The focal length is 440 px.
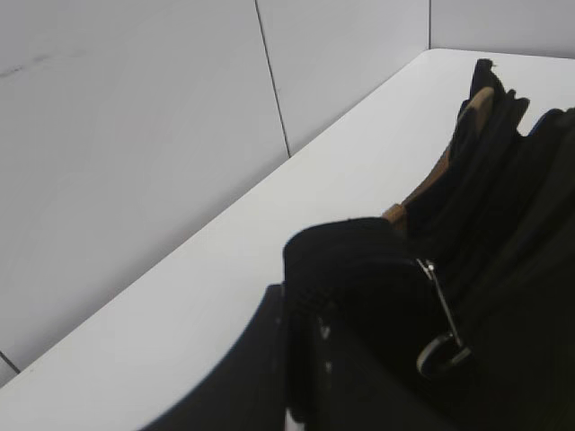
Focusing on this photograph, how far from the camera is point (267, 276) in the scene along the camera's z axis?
404mm

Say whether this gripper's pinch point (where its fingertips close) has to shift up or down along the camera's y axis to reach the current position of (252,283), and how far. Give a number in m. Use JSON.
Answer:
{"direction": "down", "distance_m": 0.043}

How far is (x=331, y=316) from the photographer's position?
0.098 meters

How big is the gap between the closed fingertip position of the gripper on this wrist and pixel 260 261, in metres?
0.303

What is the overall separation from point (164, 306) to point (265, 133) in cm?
24.6

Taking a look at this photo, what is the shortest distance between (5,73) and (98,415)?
0.260 meters

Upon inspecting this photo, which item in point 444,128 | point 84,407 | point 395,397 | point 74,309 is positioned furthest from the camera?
point 444,128

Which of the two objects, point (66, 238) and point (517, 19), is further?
point (517, 19)

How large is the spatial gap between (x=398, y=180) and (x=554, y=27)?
388 millimetres

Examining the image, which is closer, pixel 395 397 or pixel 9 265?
pixel 395 397

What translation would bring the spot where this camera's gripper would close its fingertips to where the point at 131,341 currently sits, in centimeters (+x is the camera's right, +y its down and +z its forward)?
(-13.3, 8.7, 25.3)

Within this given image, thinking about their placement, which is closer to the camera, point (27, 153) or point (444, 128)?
point (27, 153)

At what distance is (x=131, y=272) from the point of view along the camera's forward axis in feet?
1.495

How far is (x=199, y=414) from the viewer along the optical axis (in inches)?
2.53

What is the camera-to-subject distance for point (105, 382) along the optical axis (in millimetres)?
345

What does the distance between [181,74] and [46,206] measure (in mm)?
175

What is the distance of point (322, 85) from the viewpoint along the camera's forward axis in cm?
60.1

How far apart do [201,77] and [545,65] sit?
494 millimetres

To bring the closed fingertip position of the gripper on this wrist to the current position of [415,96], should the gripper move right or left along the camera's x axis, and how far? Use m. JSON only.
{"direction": "right", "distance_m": 0.184}

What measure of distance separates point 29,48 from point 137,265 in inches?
8.76

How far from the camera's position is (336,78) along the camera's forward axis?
619 millimetres

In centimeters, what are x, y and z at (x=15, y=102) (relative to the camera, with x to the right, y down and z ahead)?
(-20.8, -7.5, 34.1)

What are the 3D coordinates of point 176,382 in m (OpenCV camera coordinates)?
(-0.082, 0.135, 0.330)

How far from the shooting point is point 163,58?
421 mm

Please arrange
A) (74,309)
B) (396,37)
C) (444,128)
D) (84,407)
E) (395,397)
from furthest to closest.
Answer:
(396,37), (444,128), (74,309), (84,407), (395,397)

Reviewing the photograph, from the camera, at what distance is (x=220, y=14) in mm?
453

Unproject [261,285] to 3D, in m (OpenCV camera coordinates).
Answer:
(-0.023, 0.076, 0.395)
